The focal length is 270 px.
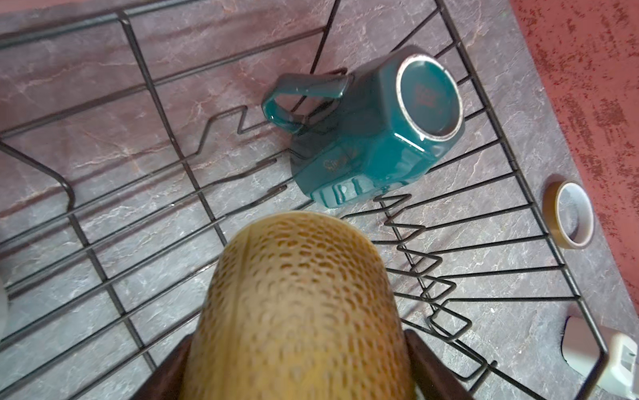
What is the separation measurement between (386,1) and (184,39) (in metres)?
0.247

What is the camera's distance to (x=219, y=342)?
0.065 metres

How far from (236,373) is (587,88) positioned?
63.1cm

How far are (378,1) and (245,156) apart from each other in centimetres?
25.0

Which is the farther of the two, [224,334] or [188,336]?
[188,336]

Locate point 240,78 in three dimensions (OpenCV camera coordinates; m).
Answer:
(-0.076, -0.107, 0.248)

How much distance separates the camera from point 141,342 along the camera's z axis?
0.643 ft

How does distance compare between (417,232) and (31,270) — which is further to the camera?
(417,232)

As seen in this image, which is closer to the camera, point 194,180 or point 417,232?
point 194,180

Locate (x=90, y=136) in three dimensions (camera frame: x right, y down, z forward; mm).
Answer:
(-179, -46, 196)

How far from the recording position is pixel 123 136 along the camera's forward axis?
0.205m

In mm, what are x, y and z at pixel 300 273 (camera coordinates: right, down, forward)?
(-6, 19, 76)

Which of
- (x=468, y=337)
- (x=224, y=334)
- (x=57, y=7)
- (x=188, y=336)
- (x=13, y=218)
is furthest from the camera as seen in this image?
(x=468, y=337)

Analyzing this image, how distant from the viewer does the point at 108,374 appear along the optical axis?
0.186 meters

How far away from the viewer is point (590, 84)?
45.7 cm

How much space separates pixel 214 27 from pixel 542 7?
1.724 feet

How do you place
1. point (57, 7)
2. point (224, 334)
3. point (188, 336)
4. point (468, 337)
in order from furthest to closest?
1. point (468, 337)
2. point (57, 7)
3. point (188, 336)
4. point (224, 334)

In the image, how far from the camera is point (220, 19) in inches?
9.72

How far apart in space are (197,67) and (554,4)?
0.553 meters

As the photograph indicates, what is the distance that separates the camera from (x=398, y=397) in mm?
69

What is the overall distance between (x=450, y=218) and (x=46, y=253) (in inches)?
15.30

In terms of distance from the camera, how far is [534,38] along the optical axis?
0.485m

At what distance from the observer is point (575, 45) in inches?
17.74
